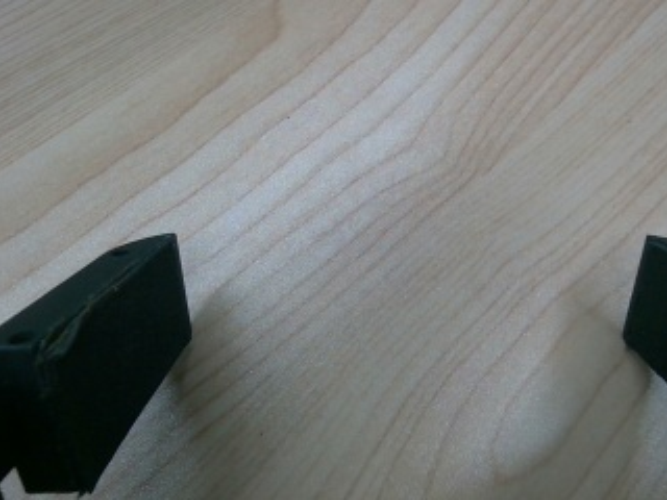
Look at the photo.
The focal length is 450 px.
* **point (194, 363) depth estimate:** 13.1 cm
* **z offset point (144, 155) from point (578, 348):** 3.4 cm
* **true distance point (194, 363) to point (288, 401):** 2.9 cm
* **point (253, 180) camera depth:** 15.1 cm
